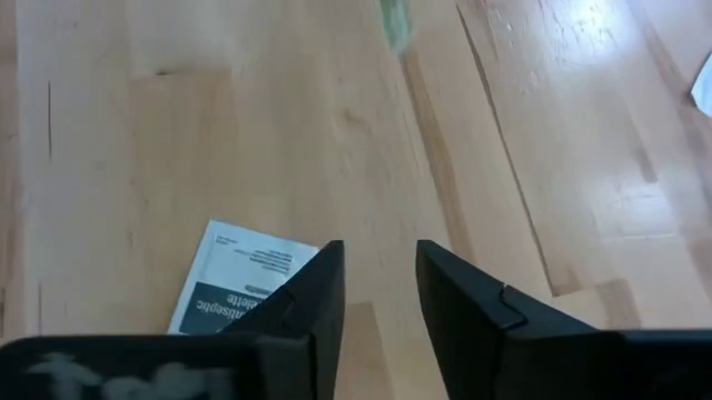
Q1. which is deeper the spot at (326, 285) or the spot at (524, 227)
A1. My answer is the spot at (524, 227).

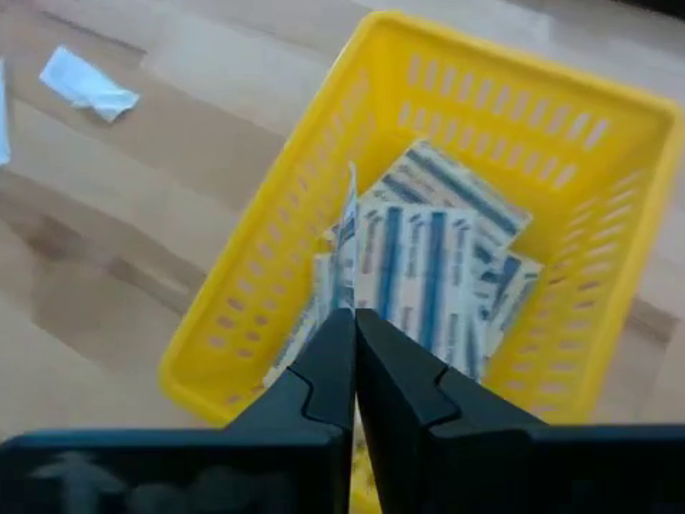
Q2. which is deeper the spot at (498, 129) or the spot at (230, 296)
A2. My answer is the spot at (498, 129).

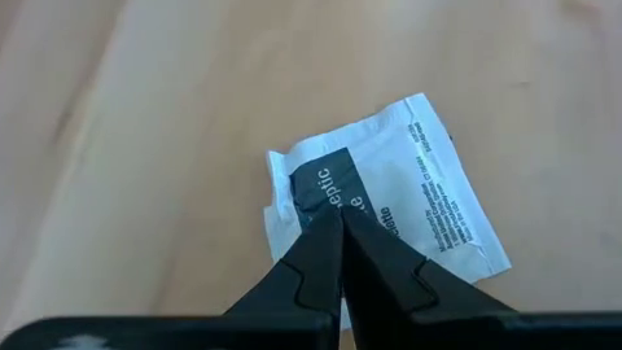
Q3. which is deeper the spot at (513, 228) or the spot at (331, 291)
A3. My answer is the spot at (513, 228).

